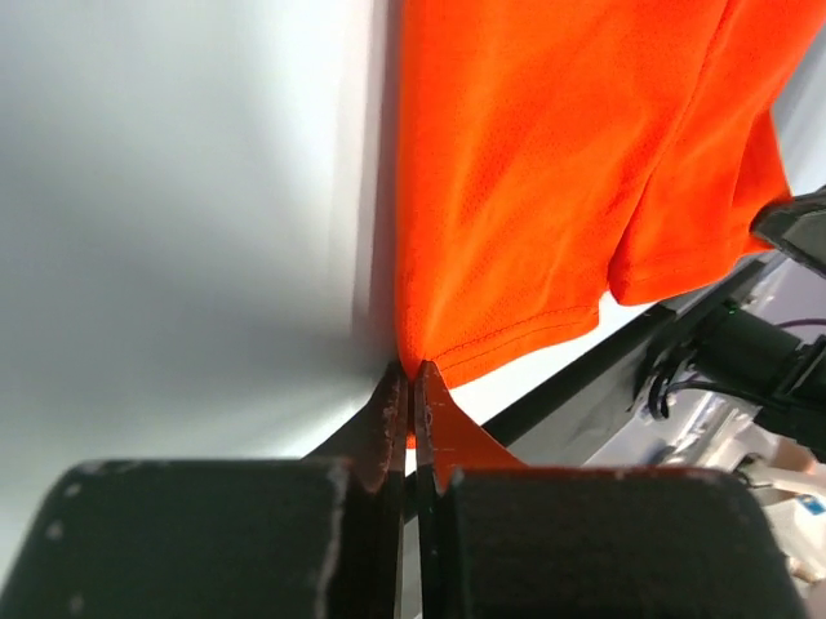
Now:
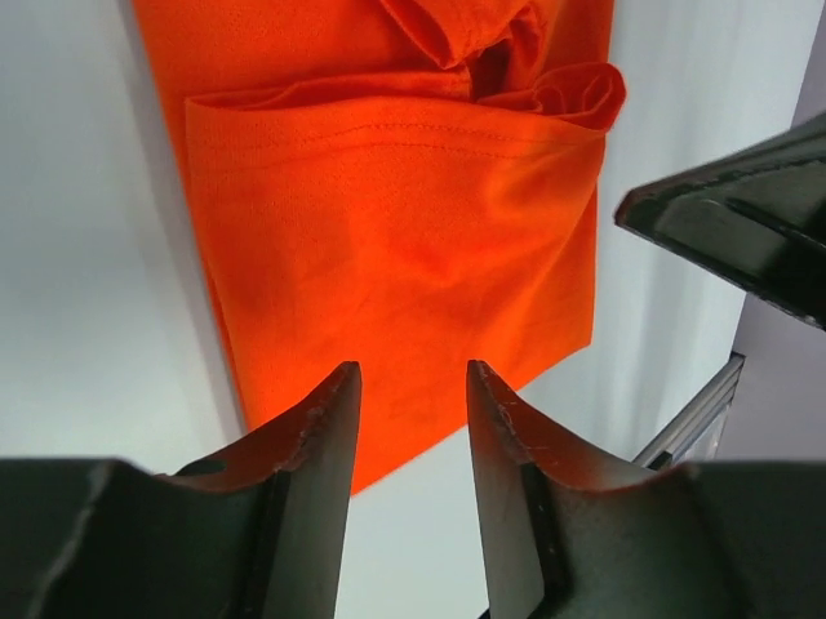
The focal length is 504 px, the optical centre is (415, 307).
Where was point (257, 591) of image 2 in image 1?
on the gripper
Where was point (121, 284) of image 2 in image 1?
out of view
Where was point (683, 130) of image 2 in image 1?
out of view
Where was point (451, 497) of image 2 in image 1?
out of view
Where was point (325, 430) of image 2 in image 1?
on the gripper
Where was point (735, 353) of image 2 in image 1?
out of view
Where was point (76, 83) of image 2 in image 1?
out of view
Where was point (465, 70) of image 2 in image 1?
out of view
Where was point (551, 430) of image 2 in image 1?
on the gripper
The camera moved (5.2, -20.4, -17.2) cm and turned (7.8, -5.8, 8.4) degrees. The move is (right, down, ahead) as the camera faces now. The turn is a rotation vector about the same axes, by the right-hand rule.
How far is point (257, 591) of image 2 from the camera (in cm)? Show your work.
Same point in image 1: it moves with the camera, so can't triangulate
Depth ≈ 6.2 cm
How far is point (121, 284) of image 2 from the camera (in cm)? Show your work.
Same point in image 1: out of view, so can't triangulate
Depth ≈ 15.0 cm
